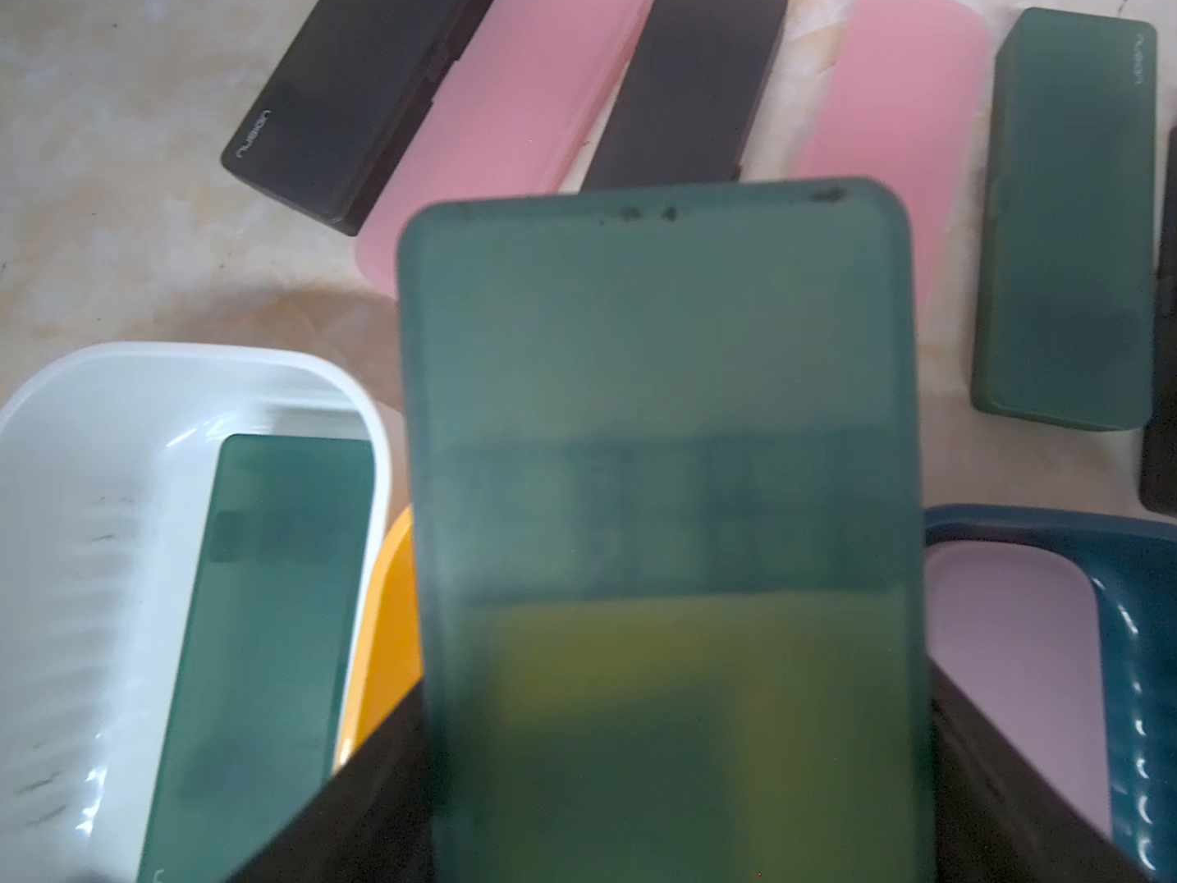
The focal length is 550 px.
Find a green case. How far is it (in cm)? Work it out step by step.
Pixel: (1060, 361)
Edges: (1058, 424), (1090, 16)
Apparent size = sqrt((1090 - 1058)^2 + (424 - 16)^2) = 409 px
Physical size: about 20.5 cm
Distance from the camera = focal length * physical size / apparent size = 550 * 20.5 / 409 = 27.6 cm
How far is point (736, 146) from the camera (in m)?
0.285
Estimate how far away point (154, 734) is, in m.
0.250
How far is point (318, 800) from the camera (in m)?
0.066
